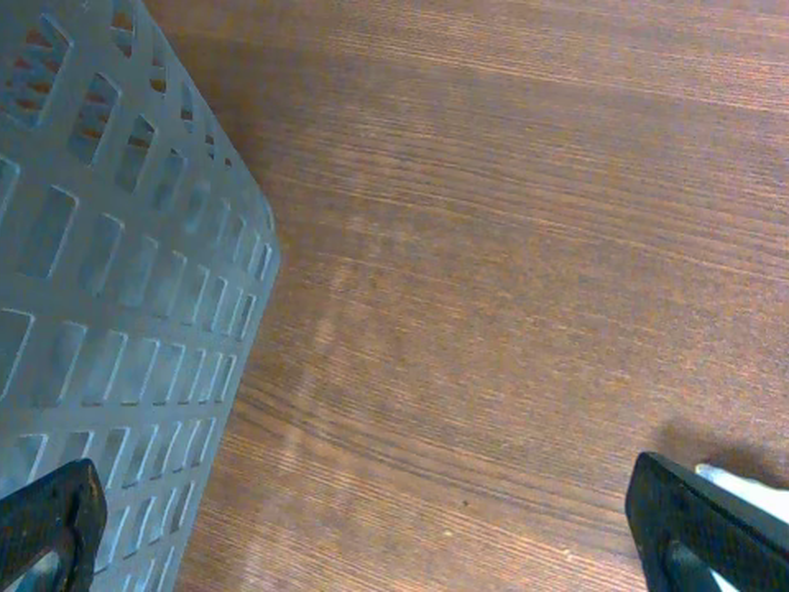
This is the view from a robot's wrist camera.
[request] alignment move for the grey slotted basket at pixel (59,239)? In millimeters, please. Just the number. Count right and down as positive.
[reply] -91, -19
